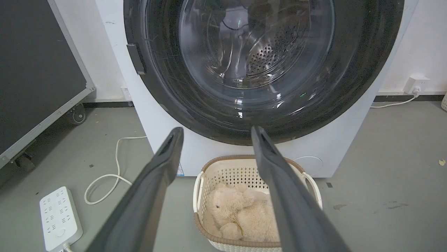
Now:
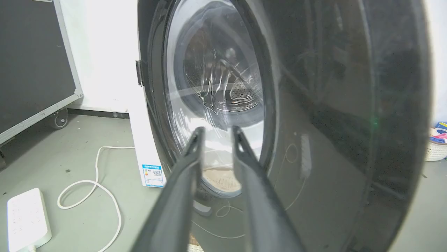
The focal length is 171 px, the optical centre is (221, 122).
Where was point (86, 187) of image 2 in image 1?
[110, 181]
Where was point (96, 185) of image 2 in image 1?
[119, 178]
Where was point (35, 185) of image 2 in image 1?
[63, 183]
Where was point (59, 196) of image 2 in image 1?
[85, 192]
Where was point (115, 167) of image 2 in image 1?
[134, 158]
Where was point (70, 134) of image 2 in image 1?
[89, 129]
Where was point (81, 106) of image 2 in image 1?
[95, 99]
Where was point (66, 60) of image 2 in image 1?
[70, 54]
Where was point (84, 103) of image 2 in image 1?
[98, 96]
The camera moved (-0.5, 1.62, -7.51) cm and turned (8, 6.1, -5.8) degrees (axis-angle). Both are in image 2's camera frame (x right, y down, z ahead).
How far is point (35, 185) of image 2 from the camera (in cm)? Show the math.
Same point in image 1: (63, 183)
Lens distortion: too large to triangulate
Depth ≈ 65.8 cm
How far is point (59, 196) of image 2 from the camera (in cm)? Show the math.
Same point in image 1: (85, 192)
Lens distortion: too large to triangulate
Depth ≈ 62.7 cm
